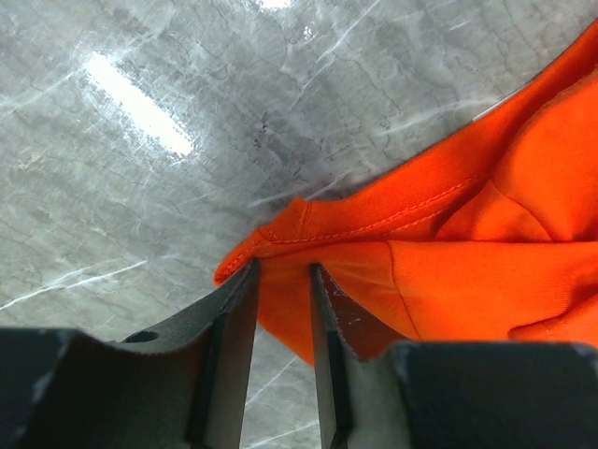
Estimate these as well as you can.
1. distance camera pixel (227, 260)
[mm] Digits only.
151
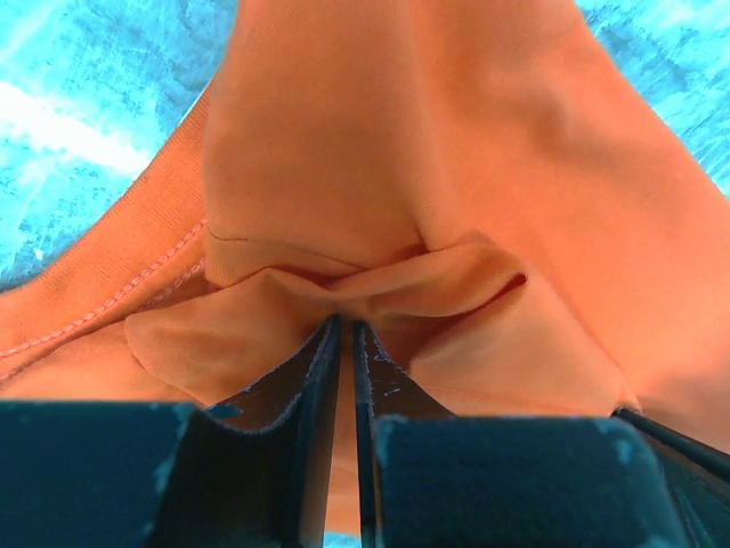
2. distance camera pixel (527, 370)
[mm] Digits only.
161
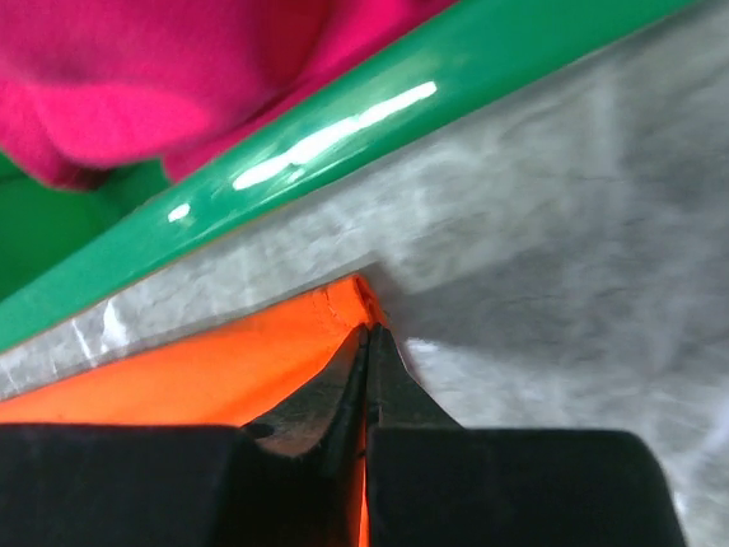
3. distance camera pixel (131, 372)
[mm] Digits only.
223
